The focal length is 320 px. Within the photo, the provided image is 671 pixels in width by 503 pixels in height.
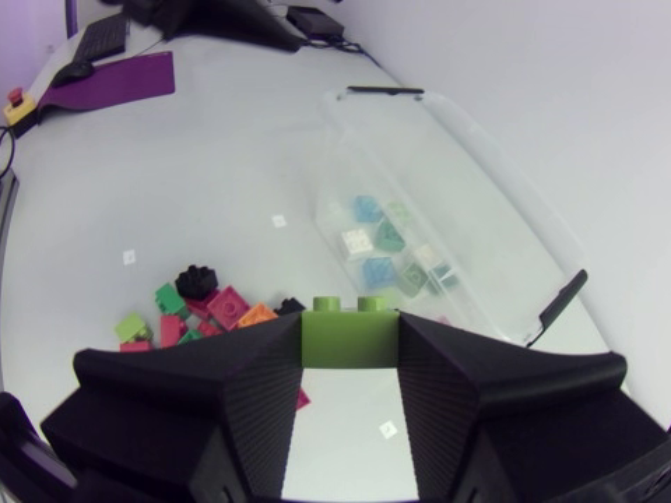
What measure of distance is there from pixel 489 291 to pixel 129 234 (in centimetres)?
45.8

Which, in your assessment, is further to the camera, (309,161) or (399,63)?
(399,63)

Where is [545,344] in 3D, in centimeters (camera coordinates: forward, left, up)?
(39.3, -31.7, -14.7)

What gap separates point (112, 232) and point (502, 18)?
768 millimetres

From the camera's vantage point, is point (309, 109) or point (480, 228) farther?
point (309, 109)

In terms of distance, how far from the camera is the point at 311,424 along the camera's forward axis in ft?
0.913

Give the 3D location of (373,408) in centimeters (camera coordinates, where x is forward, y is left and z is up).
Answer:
(30.0, -3.8, -16.4)

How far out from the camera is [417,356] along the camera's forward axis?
0.075m

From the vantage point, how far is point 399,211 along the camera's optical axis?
0.225 m

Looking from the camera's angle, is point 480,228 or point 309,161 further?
point 309,161

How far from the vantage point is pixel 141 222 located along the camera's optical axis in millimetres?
352

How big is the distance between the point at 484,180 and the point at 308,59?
62.2cm

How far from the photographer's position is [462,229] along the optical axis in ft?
1.258

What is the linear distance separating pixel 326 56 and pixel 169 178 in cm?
60.2

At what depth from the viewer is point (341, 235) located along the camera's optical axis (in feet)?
1.162

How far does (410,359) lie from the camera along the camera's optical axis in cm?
8.1

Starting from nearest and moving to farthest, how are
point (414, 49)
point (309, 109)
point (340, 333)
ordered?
point (340, 333), point (309, 109), point (414, 49)

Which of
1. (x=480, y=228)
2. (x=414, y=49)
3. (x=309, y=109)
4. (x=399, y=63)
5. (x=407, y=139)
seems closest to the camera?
(x=480, y=228)

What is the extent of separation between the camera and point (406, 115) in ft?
1.156

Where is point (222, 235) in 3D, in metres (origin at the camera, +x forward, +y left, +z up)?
(0.374, 0.138, 0.019)

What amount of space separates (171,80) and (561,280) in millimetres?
753

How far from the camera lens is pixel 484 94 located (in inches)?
22.10

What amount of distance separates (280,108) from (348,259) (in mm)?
362
